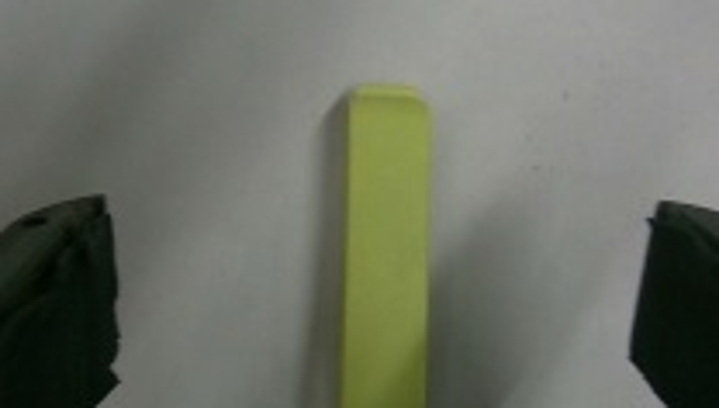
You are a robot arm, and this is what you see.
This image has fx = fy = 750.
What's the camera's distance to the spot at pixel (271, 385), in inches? Approximately 5.0 inches
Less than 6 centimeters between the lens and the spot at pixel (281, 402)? No
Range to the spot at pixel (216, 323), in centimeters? Approximately 12.6 centimeters
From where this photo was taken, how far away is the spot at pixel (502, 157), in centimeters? Approximately 13.2 centimeters
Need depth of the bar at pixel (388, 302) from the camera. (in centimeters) Approximately 11.9 centimeters
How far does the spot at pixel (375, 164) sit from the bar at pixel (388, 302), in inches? Approximately 0.9 inches
